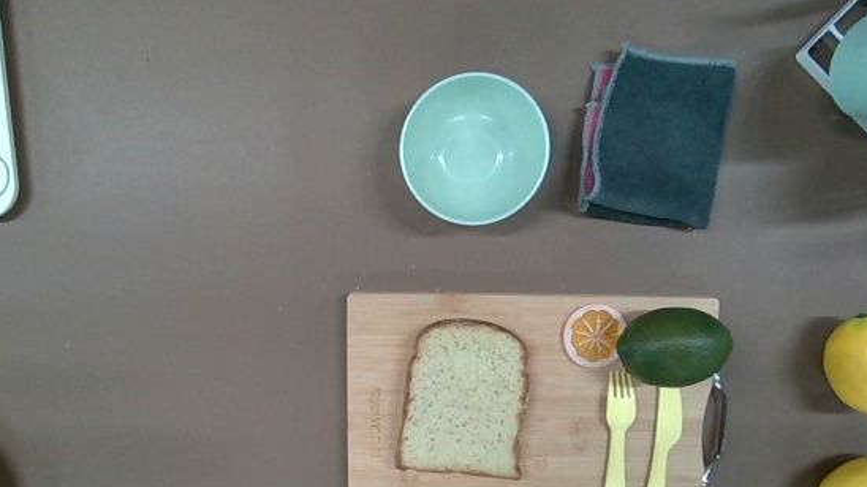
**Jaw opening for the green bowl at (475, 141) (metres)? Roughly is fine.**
About 0.12 metres.

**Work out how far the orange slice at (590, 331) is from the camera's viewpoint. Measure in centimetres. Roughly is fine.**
About 54 centimetres.

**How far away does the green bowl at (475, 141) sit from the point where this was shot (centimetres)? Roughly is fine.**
About 53 centimetres.

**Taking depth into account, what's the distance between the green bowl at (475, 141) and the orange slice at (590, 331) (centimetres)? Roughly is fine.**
About 20 centimetres.

